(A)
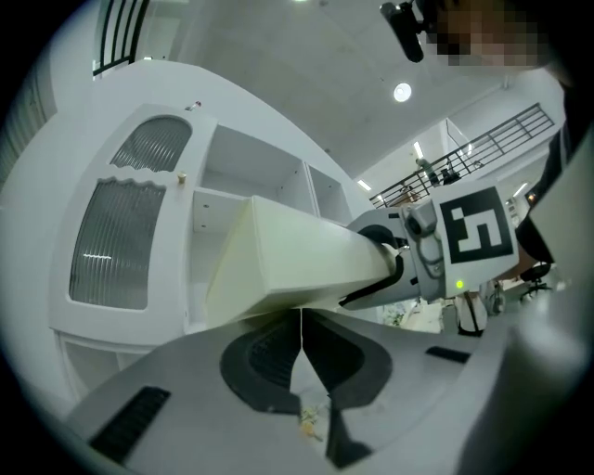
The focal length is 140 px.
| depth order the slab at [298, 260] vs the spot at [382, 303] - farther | spot at [382, 303] |
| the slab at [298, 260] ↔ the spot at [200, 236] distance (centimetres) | 52.8 |
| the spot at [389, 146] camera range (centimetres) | 403.9 |
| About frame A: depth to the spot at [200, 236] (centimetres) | 45.7 |
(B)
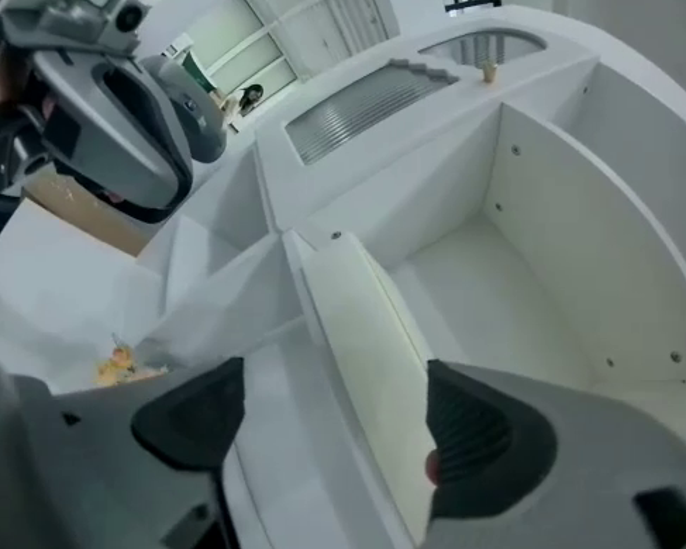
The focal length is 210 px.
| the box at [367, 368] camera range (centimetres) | 14.4 |
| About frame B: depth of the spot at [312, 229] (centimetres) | 25.0 |
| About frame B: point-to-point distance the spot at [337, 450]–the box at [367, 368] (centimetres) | 34.2 |
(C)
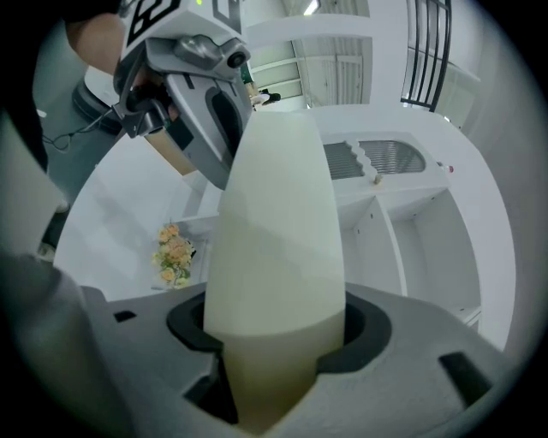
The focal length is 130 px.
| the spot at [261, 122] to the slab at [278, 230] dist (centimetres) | 10.9 |
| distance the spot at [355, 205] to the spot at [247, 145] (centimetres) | 35.4 |
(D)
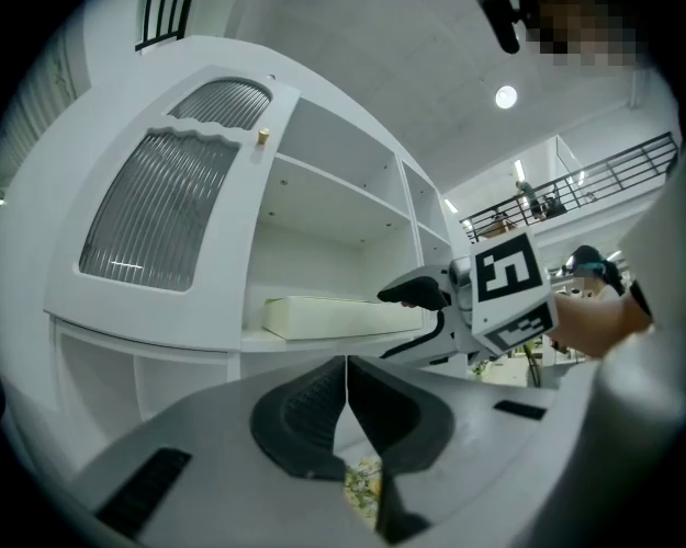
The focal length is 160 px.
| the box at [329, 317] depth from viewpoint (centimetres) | 23.3 |
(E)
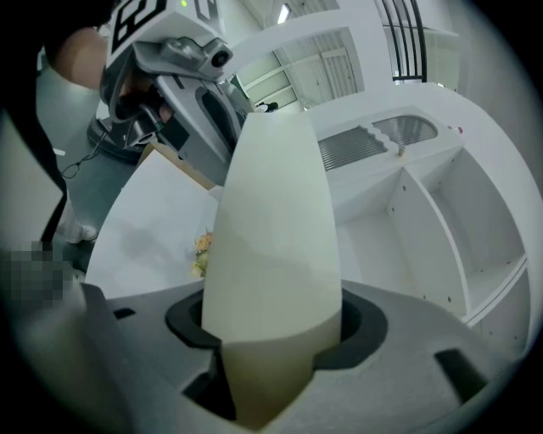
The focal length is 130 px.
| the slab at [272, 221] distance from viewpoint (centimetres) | 6.6 |
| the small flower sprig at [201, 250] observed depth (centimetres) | 35.6 |
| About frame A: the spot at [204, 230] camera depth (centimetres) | 45.5 |
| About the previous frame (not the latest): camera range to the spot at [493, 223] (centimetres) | 339.9 |
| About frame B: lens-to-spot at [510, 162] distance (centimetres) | 23.3 |
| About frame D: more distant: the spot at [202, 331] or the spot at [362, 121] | spot at [362, 121] |
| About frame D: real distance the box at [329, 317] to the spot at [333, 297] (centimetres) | 29.8 |
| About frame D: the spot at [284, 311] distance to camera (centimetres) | 22.5 |
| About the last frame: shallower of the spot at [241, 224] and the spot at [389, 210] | spot at [241, 224] |
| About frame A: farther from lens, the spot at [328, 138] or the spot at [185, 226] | spot at [328, 138] |
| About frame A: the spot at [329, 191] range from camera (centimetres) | 82.6 |
